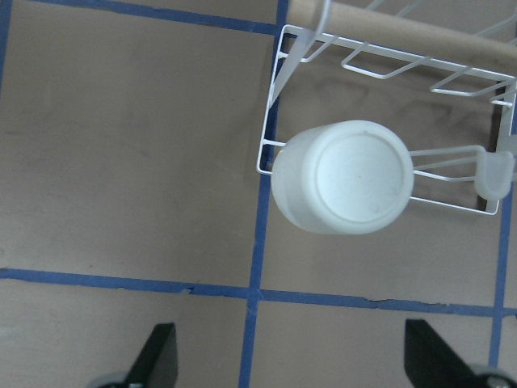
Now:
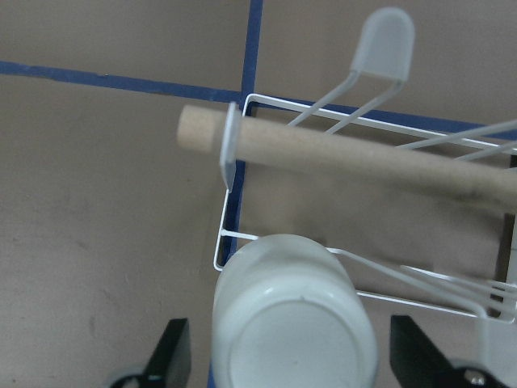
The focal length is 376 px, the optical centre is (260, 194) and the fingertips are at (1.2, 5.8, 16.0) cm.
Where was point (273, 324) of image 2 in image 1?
[344, 150]
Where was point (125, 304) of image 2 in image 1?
[183, 203]
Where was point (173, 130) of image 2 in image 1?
[219, 56]
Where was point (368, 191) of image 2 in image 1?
[381, 109]
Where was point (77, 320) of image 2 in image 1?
[143, 216]
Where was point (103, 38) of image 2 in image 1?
out of view
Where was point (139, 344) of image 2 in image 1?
[196, 235]
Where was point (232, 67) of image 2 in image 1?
[268, 3]
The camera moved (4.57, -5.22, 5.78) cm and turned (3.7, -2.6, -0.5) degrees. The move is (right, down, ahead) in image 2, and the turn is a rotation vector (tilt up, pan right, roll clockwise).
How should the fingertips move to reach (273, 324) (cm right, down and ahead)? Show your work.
Same point in image 1: (344, 150)
Lens distortion: small
Corrected for the turn = (344, 150) rotated by (-3.7, 2.6, 0.5) degrees = (362, 175)
Parallax in y = 175 - 324 = -149 px
Pixels from centre = 175 - 194 = -19 px
Depth = (focal length × move down - pixels from centre × move ahead) / parallax = (376 × (-5.22) - (-19) × 5.78) / (-149) = (-1962.72 - (-109.82)) / (-149) = -1852.9 / (-149) = 12.4 cm
Right of the camera = (x - centre x) × depth / focal length = (273 - 260) × 12.4 / 376 = 0.4 cm
Down from the camera = (y - centre y) × depth / focal length = (324 - 194) × 12.4 / 376 = 4.3 cm
Offset = (right, down, depth) - fingertips = (0.4, 4.3, 12.4) - (1.2, 5.8, 16.0) = (-0.8, -1.5, -3.6) cm
Between the fingers? no
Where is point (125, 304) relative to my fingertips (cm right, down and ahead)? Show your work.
Same point in image 1: (183, 203)
Lens distortion: small
Corrected for the turn = (183, 203) rotated by (-3.7, 2.6, 0.5) degrees = (200, 227)
Parallax in y = 227 - 304 = -77 px
Pixels from centre = 227 - 194 = 33 px
Depth = (focal length × move down - pixels from centre × move ahead) / parallax = (376 × (-5.22) - 33 × 5.78) / (-77) = (-1962.72 - 190.74) / (-77) = -2153.46 / (-77) = 28.0 cm
Right of the camera = (x - centre x) × depth / focal length = (125 - 260) × 28.0 / 376 = -10.1 cm
Down from the camera = (y - centre y) × depth / focal length = (304 - 194) × 28.0 / 376 = 8.2 cm
Offset = (right, down, depth) - fingertips = (-10.1, 8.2, 28.0) - (1.2, 5.8, 16.0) = (-11.3, 2.4, 12.0) cm
Between the fingers? no
